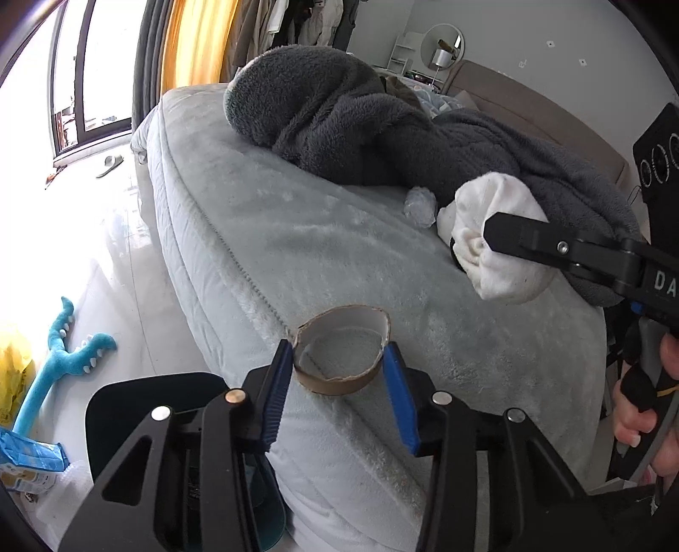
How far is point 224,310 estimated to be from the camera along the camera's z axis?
18.7cm

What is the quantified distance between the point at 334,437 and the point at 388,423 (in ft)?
0.10

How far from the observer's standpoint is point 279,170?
0.28 metres

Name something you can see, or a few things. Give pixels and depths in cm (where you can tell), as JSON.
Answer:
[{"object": "brown cardboard tape ring", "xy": [342, 353]}, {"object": "dark fleece blanket", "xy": [382, 128], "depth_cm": 25.1}, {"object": "dark teal bin", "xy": [140, 408], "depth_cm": 21.6}, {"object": "blue packet", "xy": [30, 459]}, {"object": "blue plush toy", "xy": [64, 353]}, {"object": "grey bed", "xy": [297, 238], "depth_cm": 20.1}]

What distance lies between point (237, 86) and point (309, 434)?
373 millimetres

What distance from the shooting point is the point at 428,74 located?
1.65 m

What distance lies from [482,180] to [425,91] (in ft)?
3.02

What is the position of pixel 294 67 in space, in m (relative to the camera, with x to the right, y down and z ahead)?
(-0.052, -0.260, 0.234)

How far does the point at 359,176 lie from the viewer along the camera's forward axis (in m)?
0.31

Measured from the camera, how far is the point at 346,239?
0.694 feet

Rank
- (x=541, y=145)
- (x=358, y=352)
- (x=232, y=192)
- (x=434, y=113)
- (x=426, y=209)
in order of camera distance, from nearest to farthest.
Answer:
(x=358, y=352) < (x=232, y=192) < (x=426, y=209) < (x=541, y=145) < (x=434, y=113)

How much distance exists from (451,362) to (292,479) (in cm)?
14.1

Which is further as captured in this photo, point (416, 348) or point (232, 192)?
point (232, 192)

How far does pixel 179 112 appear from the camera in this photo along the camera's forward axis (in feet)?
1.40

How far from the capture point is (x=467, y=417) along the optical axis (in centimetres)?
6.3

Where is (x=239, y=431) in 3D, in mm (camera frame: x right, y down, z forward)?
(-29, 44, 64)

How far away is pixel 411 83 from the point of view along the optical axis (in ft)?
5.36

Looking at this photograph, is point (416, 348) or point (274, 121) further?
point (274, 121)
